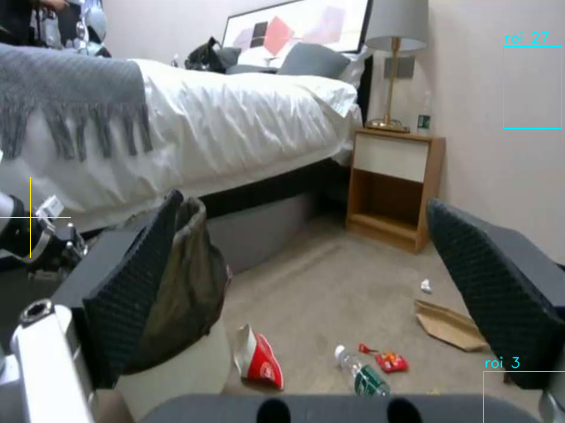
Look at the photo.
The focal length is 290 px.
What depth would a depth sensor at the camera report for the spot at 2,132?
about 52.3 centimetres
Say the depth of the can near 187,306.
about 46.3 centimetres
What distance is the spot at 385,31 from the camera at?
about 137.8 centimetres
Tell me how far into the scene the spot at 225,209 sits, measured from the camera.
about 100.3 centimetres
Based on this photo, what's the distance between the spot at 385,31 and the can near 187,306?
about 136.3 centimetres
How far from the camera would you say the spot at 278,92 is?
about 110.1 centimetres
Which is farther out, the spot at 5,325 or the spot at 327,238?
the spot at 327,238
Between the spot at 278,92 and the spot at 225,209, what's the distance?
about 39.9 centimetres
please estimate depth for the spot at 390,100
about 148.2 centimetres
